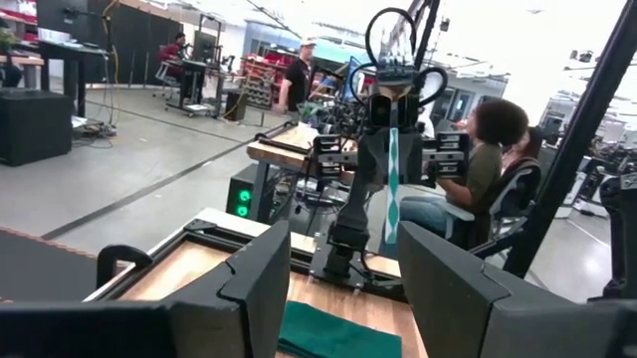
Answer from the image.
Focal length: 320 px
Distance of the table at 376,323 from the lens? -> 0.64 meters.
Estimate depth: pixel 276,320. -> 0.09 meters.
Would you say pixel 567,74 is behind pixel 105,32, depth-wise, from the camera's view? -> Yes.
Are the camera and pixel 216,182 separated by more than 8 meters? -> No.
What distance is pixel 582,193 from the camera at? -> 5.05 meters.
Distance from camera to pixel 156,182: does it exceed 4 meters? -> No.
